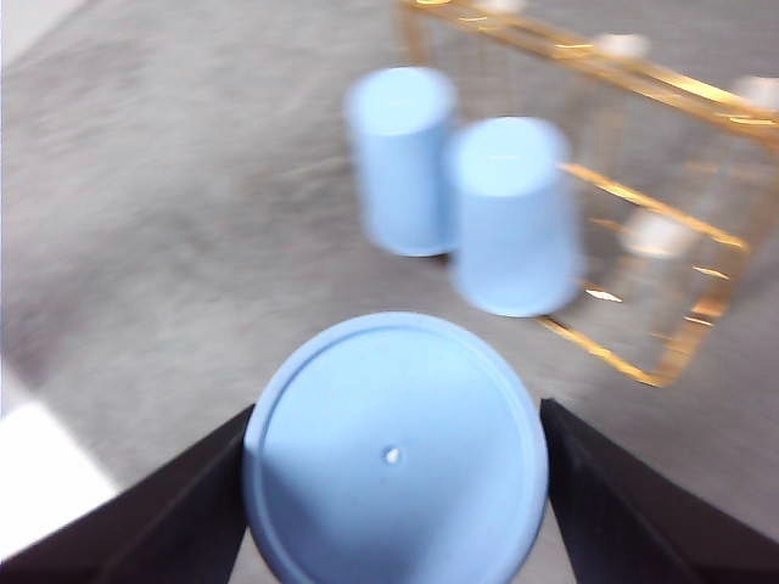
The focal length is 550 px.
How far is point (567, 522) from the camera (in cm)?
10.3
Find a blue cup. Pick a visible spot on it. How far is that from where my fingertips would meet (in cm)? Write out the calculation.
Where the fingertips would meet: at (403, 422), depth ≈ 12.3 cm
Blue cup: at (398, 108), depth ≈ 32.1 cm
Ahead = object depth − fingertip depth = 32.1 − 12.3 = 19.8 cm
Right of the fingertips ≈ -0.1 cm
Down from the fingertips ≈ -13.6 cm
Distance = √(ahead² + right² + down²) = √(19.8² + (-0.1)² + (-13.6)²) = 24.0 cm
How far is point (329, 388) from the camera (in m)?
0.106
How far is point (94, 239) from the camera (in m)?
0.526
